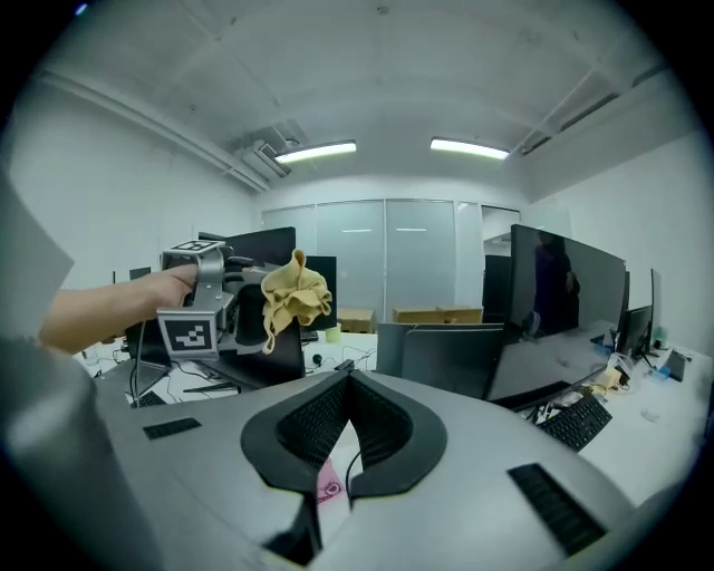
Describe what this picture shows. A wide fisheye view of a white office with monitors and keyboards on desks, where a hand-held gripper on the left holds up a crumpled yellow cloth.
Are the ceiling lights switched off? No, the ceiling lights are on.
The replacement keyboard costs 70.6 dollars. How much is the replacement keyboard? 70.6 dollars
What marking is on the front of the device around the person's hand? It has a black and white square marker pattern, like a simple coded tag.
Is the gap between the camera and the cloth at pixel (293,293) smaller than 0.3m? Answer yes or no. Yes
